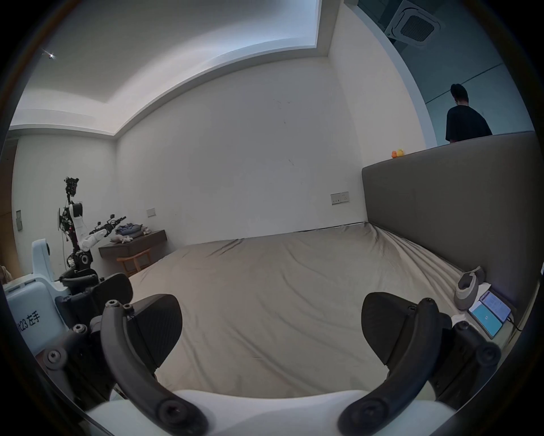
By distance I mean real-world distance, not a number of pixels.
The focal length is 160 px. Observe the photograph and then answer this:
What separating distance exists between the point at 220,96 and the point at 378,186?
5.643 feet

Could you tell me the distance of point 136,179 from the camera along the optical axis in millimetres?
1607

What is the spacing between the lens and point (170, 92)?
4.069 ft

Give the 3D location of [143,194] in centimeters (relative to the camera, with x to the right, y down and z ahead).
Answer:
(-166.1, -31.0, 163.1)

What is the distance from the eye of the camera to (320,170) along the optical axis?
4.465ft

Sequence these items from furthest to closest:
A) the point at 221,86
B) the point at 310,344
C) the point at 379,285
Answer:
the point at 221,86 > the point at 379,285 > the point at 310,344

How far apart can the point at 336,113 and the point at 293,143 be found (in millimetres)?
538

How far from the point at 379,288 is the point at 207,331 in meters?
0.624

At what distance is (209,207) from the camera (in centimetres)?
155.1

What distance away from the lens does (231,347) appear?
1.176 feet

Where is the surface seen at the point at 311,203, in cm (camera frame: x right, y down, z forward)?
(35.4, -13.0, 142.2)

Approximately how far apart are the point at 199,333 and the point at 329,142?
1594mm

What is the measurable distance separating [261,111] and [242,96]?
0.931 ft

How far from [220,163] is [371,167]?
1.334 m

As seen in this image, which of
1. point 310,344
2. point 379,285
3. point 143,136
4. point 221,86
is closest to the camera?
point 310,344

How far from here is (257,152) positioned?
1.401 meters

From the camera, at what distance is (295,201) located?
1437 mm

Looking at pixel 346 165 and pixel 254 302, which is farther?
pixel 346 165

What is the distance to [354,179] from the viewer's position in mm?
1325

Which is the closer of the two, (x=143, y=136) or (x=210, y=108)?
(x=210, y=108)

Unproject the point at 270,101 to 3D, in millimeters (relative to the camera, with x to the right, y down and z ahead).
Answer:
(-18, -1130, 1292)

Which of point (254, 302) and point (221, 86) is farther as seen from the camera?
point (221, 86)

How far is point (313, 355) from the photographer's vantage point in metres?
0.294
